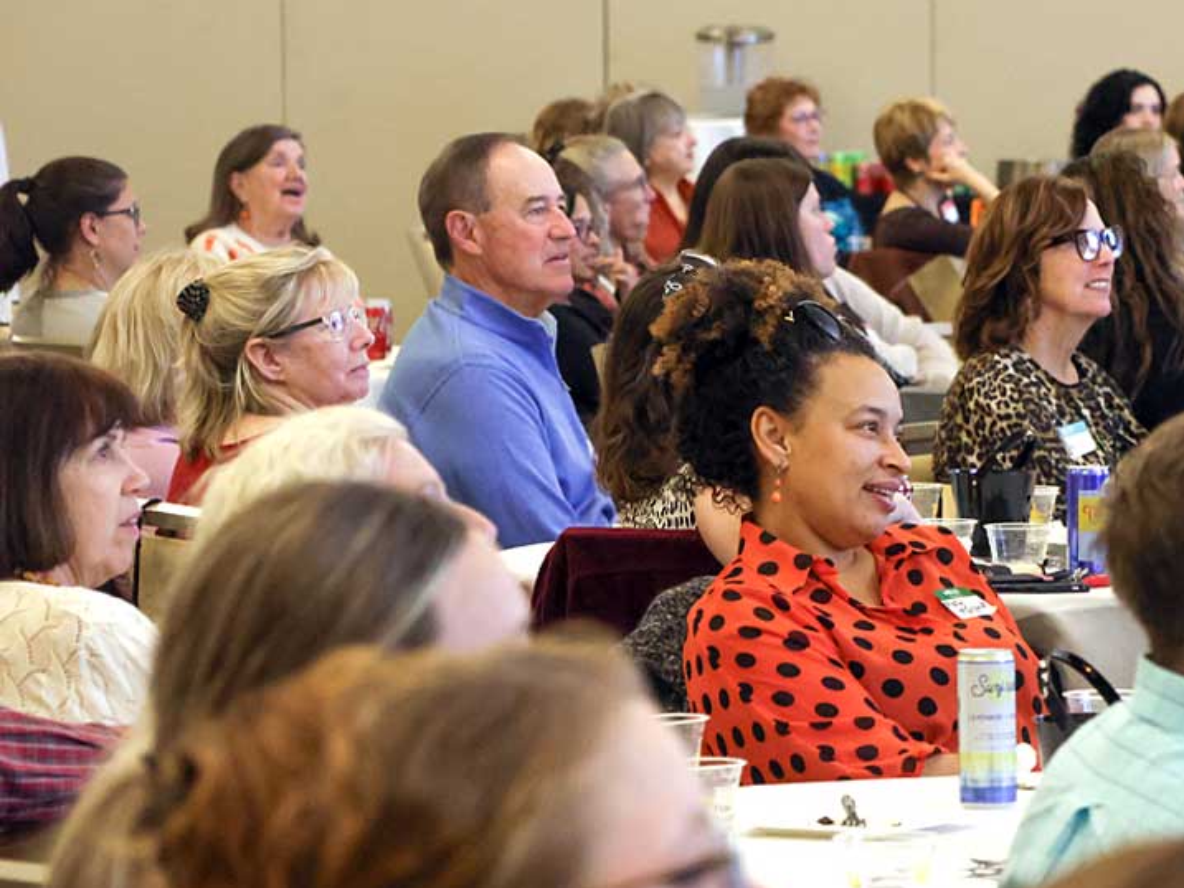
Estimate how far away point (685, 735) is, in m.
5.539
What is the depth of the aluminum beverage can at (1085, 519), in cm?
953.1
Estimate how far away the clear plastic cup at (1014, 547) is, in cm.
953.9
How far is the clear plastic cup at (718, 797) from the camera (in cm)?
553.9
